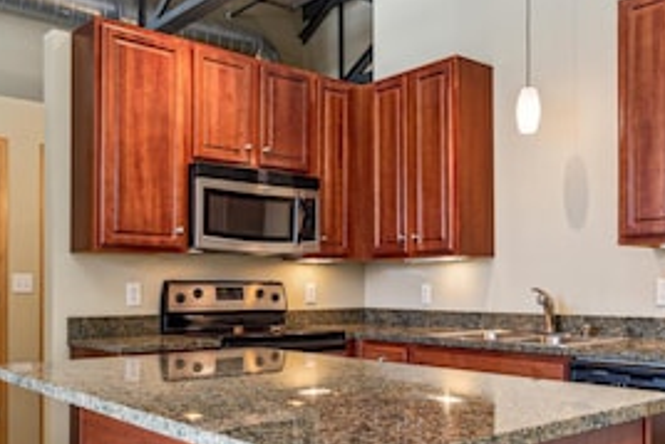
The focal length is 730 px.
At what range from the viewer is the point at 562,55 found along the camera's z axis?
3.83 metres

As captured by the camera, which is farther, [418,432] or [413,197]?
[413,197]

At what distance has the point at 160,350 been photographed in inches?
138

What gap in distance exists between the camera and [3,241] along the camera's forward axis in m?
5.04

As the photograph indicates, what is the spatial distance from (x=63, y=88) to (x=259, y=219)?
122 centimetres

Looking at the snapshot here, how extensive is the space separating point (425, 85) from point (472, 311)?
4.41 ft

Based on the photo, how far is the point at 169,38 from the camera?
4.06 m

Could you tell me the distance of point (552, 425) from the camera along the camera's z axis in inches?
45.9

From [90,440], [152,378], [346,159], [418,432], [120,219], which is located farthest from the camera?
[346,159]

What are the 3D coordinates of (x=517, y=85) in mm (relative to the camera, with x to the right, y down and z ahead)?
(1037, -744, 4090)

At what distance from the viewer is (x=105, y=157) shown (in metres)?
3.77

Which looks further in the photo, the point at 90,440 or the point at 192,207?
the point at 192,207

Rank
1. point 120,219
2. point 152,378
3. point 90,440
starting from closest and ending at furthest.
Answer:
point 152,378
point 90,440
point 120,219

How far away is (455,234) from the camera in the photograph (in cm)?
402

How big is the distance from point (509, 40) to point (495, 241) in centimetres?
112

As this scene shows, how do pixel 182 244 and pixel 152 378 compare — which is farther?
pixel 182 244

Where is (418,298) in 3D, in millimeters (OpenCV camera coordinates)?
(558, 504, 4625)

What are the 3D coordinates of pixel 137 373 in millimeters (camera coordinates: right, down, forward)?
(-517, 411, 1961)

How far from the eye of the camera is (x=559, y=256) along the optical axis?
3.77 meters

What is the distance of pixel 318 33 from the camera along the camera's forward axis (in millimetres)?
7373

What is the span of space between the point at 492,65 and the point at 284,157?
1.33 m

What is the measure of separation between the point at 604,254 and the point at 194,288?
2315mm

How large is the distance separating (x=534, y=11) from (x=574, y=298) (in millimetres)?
1573
